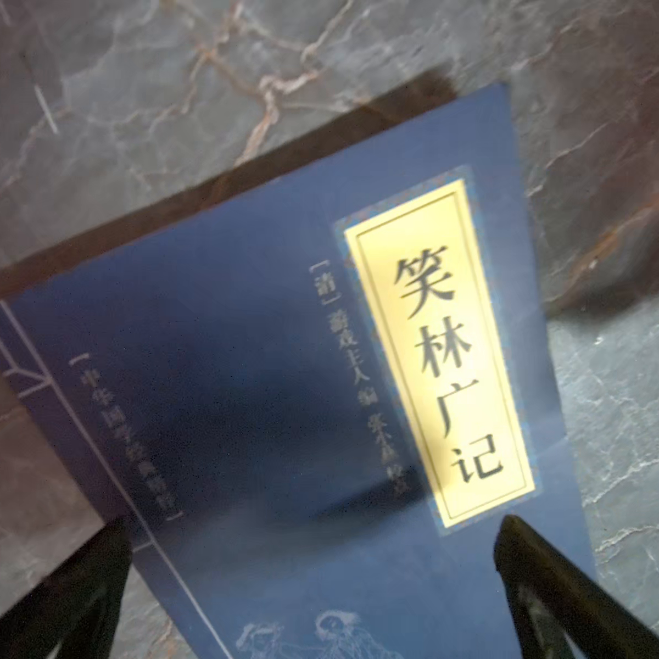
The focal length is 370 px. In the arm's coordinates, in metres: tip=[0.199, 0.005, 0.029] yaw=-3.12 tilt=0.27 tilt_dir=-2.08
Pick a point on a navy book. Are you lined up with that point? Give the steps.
Navy book: at (282, 380)
Where the gripper would land: (303, 504)
Gap right in the picture ≈ -0.005 m
Gap up in the picture ≈ 0.037 m
Picture right, in the arm's axes = (cos(yaw), sin(yaw)) = (cos(-3.12), sin(-3.12)) = (-1.000, -0.022)
Picture up, in the arm's axes = (-sin(yaw), cos(yaw)) = (0.022, -1.000)
Move = gap right × picture right + gap up × picture up = -0.005 × (-1.000, -0.022) + 0.037 × (0.022, -1.000) = (0.006, -0.037) m
Target = tip + move = (0.199, 0.005) + (0.006, -0.037) = (0.205, -0.032) m
Distance to move = √(0.006² + (-0.037)²) = 0.037 m
Lined up (within 0.02 m)? 0.037 ≥ 0.02, so no
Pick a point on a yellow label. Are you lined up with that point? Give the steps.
Yellow label: at (414, 248)
Where the gripper would land: (303, 504)
Gap right in the picture ≈ 0.028 m
Gap up in the picture ≈ 0.068 m
Picture right, in the arm's axes = (cos(yaw), sin(yaw)) = (cos(-3.12), sin(-3.12)) = (-1.000, -0.022)
Picture up, in the arm's axes = (-sin(yaw), cos(yaw)) = (0.022, -1.000)
Move = gap right × picture right + gap up × picture up = 0.028 × (-1.000, -0.022) + 0.068 × (0.022, -1.000) = (-0.027, -0.069) m
Target = tip + move = (0.199, 0.005) + (-0.027, -0.069) = (0.172, -0.064) m
Distance to move = √((-0.027)² + (-0.069)²) = 0.074 m
Lined up (within 0.02 m)? 0.074 ≥ 0.02, so no
